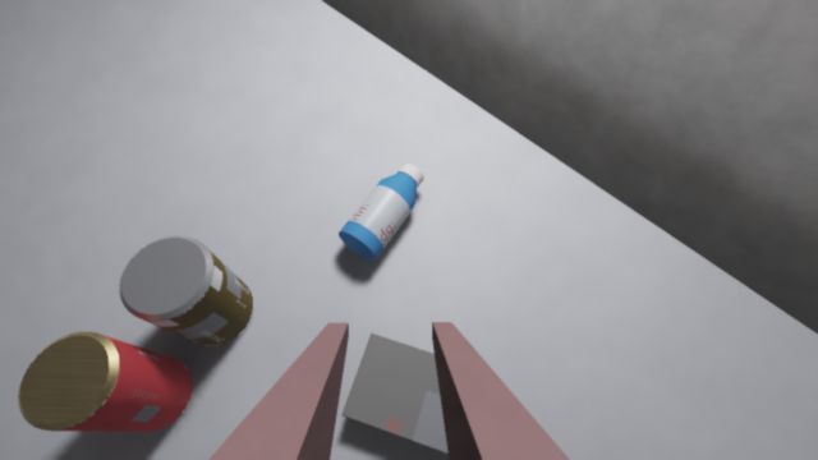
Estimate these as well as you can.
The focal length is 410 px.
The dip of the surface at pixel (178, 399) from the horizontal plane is 90°.
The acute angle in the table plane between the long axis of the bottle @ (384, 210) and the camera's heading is 31°.
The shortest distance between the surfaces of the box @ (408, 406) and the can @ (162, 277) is 12.6 cm.
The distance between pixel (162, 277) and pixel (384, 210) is 20.8 cm.
